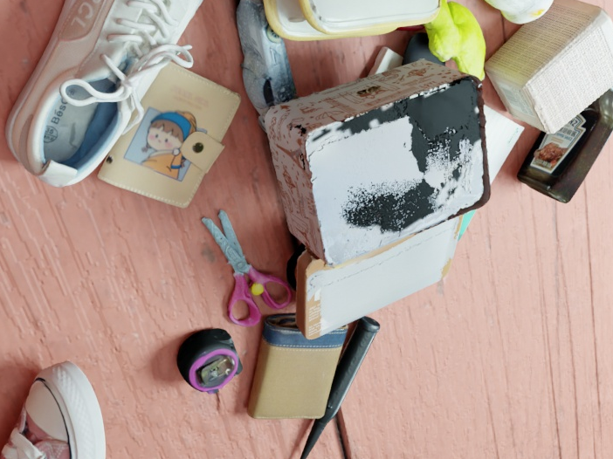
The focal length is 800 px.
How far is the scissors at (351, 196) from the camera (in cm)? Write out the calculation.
Edge pixels: (286, 215), (422, 171)
True size across the view ≈ 14.6 cm
Size in the image = √((422 - 286)² + (215 - 171)²) = 143 px
Depth = focal length · true size / size in the image = 800 · 14.6 / 143 = 81.7 cm
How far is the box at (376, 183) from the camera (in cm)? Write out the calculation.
Edge pixels: (362, 77), (399, 300)
True size across the view ≈ 20.9 cm
Size in the image = √((399 - 362)² + (300 - 77)²) = 226 px
Depth = focal length · true size / size in the image = 800 · 20.9 / 226 = 74.0 cm
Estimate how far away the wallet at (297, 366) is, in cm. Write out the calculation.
Edge pixels: (292, 313), (273, 419)
True size across the view ≈ 11.3 cm
Size in the image = √((292 - 273)² + (419 - 313)²) = 108 px
Depth = focal length · true size / size in the image = 800 · 11.3 / 108 = 83.7 cm
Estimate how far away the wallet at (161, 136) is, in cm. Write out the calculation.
Edge pixels: (210, 80), (139, 194)
True size across the view ≈ 11.5 cm
Size in the image = √((210 - 139)² + (194 - 80)²) = 134 px
Depth = focal length · true size / size in the image = 800 · 11.5 / 134 = 68.7 cm
